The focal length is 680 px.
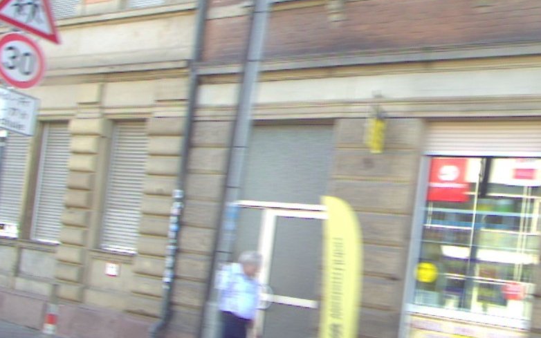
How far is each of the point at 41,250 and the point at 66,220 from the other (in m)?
0.85

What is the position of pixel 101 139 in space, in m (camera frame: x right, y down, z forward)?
(-2.60, -0.40, 11.32)

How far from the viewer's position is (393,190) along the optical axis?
7.81m

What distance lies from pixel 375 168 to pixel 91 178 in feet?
16.9

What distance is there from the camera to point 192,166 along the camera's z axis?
986cm

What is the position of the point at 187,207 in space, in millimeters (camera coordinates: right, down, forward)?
(-1138, 539, 9813)

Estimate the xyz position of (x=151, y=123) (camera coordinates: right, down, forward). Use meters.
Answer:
(-1.69, -0.60, 10.50)

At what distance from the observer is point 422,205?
25.7 ft

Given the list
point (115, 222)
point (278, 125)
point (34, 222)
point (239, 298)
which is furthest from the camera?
point (34, 222)

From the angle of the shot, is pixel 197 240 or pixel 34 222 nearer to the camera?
pixel 197 240

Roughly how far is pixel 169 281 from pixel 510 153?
4988 millimetres

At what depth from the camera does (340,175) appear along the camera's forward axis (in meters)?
8.30

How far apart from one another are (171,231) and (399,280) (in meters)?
3.60

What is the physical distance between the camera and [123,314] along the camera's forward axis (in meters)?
10.3

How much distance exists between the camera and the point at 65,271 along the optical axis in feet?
36.7

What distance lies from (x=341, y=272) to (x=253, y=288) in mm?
975

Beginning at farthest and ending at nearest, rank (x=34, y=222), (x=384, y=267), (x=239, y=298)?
(x=34, y=222) → (x=384, y=267) → (x=239, y=298)

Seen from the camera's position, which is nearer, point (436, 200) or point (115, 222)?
point (436, 200)

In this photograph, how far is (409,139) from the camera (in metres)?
7.83

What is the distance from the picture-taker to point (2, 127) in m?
8.11

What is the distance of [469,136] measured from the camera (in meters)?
7.64

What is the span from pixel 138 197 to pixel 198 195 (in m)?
1.61

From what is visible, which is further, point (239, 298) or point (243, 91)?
point (239, 298)
